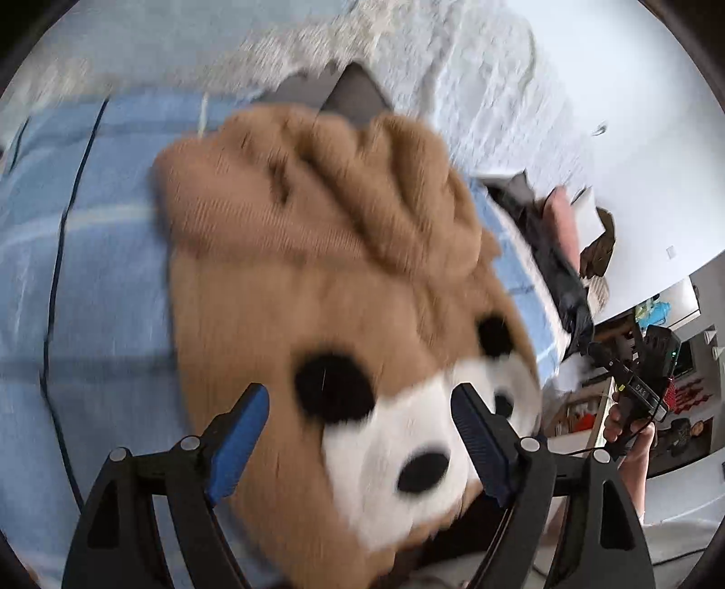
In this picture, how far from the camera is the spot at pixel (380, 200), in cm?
It's 26.1 centimeters away.
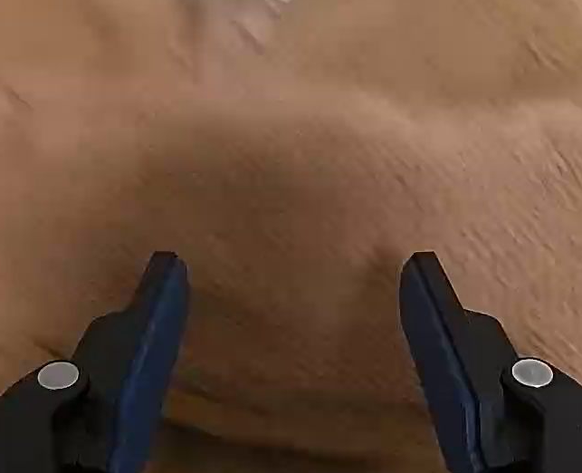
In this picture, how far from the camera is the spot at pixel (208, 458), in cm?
It's 13.9 centimeters away.
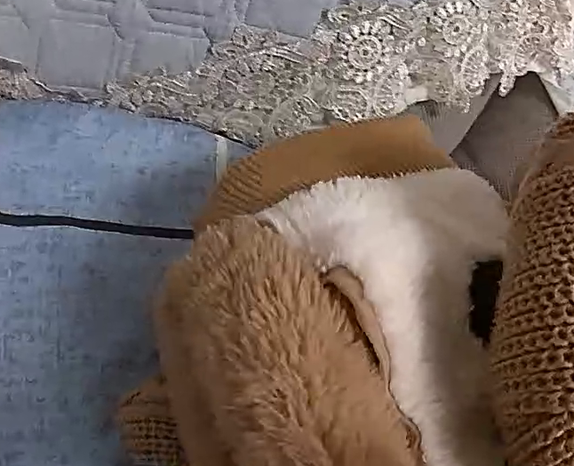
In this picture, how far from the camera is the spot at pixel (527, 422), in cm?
It's 13.8 centimeters away.
